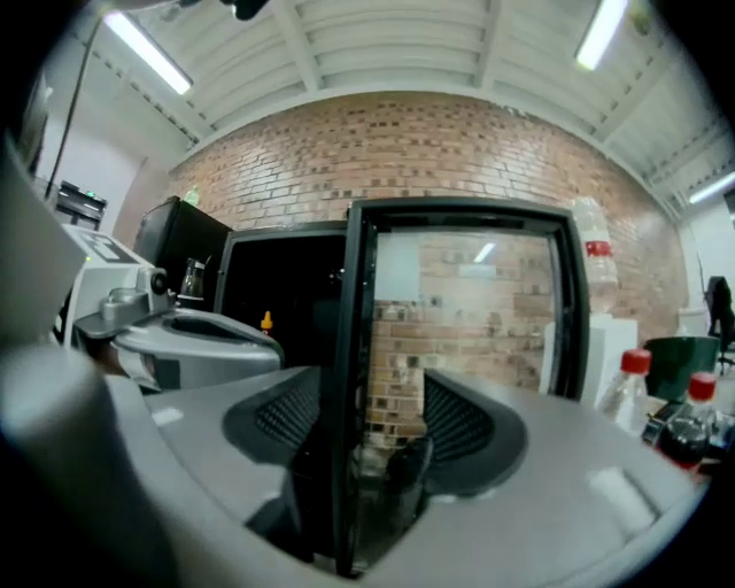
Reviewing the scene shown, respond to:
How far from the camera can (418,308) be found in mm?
245

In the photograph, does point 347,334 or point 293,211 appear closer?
point 347,334

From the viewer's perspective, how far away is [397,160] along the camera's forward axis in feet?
2.493

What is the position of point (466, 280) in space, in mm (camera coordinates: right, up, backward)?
(144, 8, -235)

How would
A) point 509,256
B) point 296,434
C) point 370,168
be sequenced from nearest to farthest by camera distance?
point 296,434
point 509,256
point 370,168

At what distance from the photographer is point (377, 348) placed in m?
0.246

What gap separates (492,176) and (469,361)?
0.948m

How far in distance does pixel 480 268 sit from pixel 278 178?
110.6cm

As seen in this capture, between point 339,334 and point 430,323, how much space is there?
0.425 ft

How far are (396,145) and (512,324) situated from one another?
3.271 ft

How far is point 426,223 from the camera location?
248 mm

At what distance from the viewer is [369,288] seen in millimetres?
251

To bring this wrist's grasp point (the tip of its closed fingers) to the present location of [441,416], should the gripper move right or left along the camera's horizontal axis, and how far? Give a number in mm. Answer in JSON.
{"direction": "right", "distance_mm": 44}

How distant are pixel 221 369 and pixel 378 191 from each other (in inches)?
33.14

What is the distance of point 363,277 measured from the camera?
24.6 centimetres

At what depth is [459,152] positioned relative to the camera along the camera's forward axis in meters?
0.725

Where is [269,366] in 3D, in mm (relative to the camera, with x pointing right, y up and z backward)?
(-58, -47, -88)

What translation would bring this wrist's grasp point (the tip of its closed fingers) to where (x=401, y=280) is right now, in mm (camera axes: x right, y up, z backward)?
(55, 61, -148)

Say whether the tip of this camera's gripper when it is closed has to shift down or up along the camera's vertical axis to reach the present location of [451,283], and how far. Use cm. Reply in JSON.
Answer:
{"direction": "up", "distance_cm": 5.8}

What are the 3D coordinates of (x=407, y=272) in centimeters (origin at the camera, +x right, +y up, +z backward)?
(5.7, 2.1, -25.4)

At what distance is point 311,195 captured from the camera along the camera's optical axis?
2.596ft

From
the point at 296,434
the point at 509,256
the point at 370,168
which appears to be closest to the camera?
the point at 296,434

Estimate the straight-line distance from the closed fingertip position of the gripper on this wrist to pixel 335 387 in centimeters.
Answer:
14.3

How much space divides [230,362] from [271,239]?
1.131 feet

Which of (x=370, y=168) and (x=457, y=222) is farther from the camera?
(x=370, y=168)

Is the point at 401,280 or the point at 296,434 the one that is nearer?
the point at 296,434

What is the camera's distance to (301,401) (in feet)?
0.237
